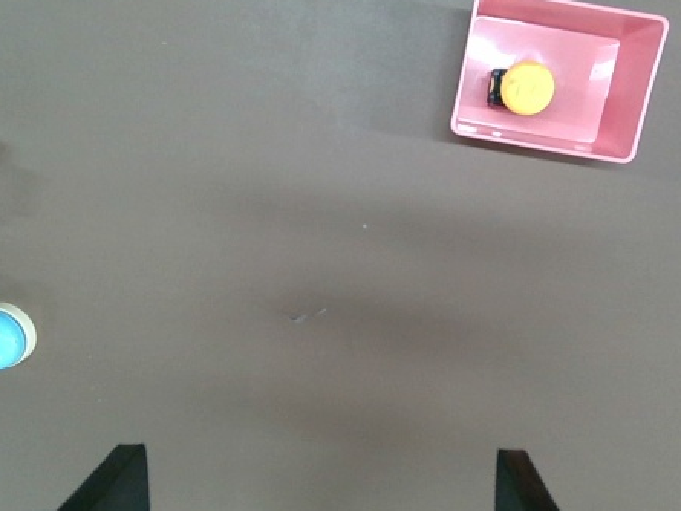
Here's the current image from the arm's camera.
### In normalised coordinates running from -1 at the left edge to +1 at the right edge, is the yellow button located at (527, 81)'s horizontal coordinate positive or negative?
positive

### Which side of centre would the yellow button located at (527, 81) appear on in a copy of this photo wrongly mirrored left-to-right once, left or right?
left

